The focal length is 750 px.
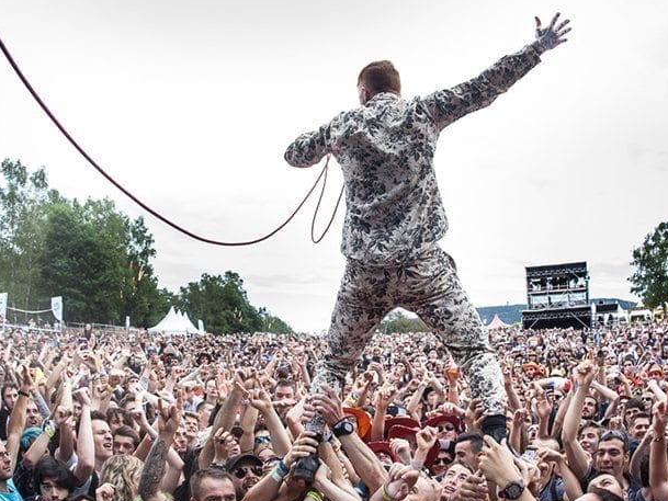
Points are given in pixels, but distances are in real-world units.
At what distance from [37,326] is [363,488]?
5472 mm

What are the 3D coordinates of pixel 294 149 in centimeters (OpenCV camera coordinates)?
(-20, -51, 383)

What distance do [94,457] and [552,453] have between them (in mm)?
3286

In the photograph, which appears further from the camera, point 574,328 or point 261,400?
point 574,328

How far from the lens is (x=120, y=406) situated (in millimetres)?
6842

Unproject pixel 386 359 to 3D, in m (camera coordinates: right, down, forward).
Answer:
(1.17, 2.39, 16.36)

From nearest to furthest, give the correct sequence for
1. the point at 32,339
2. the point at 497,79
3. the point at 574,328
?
the point at 497,79
the point at 32,339
the point at 574,328

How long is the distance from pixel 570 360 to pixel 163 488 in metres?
10.9

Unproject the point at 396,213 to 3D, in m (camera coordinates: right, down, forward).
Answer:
(0.30, -0.18, 3.57)

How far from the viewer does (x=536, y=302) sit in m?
15.8

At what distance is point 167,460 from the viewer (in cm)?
469

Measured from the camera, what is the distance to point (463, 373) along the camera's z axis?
3656mm

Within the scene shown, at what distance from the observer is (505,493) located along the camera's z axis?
8.68ft

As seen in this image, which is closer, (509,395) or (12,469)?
(12,469)

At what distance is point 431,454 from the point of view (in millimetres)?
4929

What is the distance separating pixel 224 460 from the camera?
4567mm

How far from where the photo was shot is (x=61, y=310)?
24.2 feet

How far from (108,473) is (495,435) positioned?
226cm

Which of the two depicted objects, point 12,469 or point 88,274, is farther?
point 88,274

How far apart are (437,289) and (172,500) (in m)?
2.18

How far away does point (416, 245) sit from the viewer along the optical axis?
3.52 metres

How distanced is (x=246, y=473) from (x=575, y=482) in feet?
6.32

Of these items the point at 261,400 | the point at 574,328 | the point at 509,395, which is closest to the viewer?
the point at 261,400
